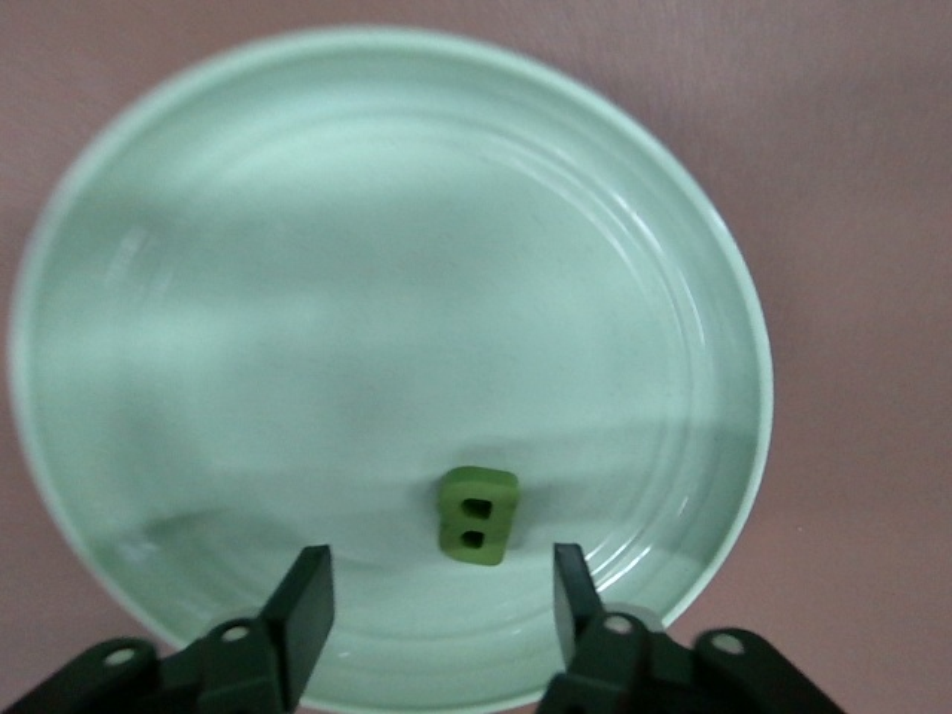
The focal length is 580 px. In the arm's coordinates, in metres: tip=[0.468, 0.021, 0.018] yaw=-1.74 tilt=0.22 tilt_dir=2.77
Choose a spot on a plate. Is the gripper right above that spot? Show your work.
Plate: pixel (365, 261)
Where the gripper would land: (446, 533)
Error right in the image ≈ -0.019 m
Error up in the image ≈ 0.084 m
Image right, in the arm's axes = (cos(yaw), sin(yaw)) = (cos(-1.74), sin(-1.74)) = (-0.168, -0.986)
Image up, in the arm's axes = (-sin(yaw), cos(yaw)) = (0.986, -0.168)
Move = error right × image right + error up × image up = -0.019 × (-0.168, -0.986) + 0.084 × (0.986, -0.168) = (0.086, 0.005) m
New position = tip + move = (0.468, 0.021) + (0.086, 0.005) = (0.554, 0.026) m
Distance to move = √(0.086² + 0.005²) = 0.086 m
Lined up (within 0.02 m)? 0.086 ≥ 0.02, so no
